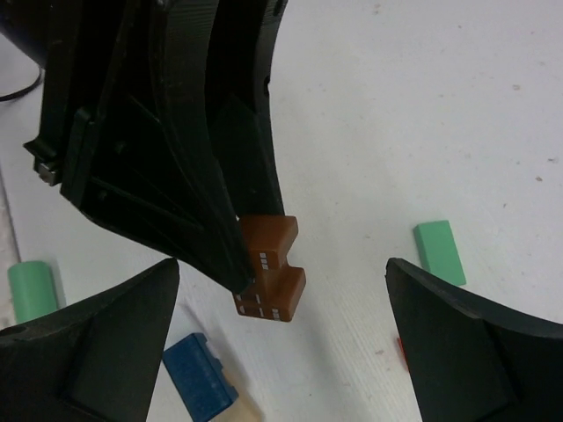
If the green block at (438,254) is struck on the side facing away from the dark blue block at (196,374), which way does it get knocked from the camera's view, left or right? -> Left.
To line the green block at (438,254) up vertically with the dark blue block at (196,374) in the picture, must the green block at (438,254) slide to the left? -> Yes.
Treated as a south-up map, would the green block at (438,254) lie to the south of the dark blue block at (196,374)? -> Yes.
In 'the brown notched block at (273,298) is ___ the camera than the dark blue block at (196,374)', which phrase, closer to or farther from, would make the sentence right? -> Closer to.
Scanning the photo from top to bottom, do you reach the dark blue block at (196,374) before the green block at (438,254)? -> No.
